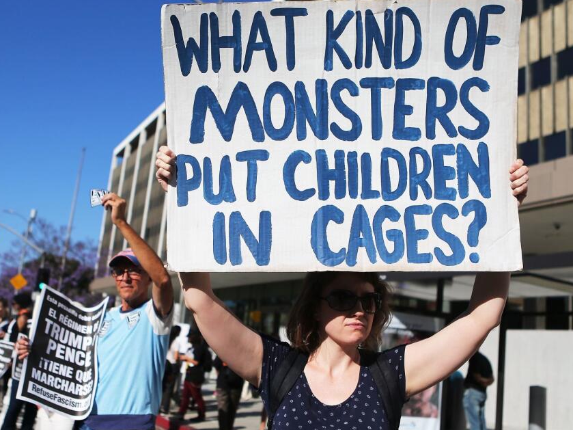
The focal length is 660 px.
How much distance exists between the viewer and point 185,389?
12221 mm

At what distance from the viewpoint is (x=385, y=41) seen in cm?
243

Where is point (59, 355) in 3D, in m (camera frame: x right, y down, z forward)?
(-1.36, 0.84, 3.93)

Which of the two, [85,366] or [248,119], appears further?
[85,366]

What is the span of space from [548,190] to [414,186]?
12.8 m

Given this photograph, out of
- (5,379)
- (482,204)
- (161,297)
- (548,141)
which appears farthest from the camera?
(548,141)

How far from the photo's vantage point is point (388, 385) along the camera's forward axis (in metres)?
2.22

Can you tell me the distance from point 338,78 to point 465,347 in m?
1.05

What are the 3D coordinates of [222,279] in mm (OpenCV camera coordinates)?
(-2547, 2571, 26537)

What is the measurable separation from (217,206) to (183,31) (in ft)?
2.14

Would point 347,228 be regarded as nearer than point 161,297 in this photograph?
Yes

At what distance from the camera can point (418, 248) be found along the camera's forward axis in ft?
7.50

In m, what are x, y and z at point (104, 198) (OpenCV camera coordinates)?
(-0.92, -0.08, 3.35)

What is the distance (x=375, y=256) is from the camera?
7.51 ft

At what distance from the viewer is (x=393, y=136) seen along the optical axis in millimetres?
2406

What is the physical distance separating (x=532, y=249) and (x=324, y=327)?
776 inches

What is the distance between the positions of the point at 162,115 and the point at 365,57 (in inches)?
2299

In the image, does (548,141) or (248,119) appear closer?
(248,119)

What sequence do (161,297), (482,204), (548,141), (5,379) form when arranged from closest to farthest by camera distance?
(482,204) < (161,297) < (5,379) < (548,141)

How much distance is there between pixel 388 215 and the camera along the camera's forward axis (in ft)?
7.65

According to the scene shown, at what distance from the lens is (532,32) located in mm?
26500

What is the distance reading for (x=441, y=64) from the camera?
2419mm

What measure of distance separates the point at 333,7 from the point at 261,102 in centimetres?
43
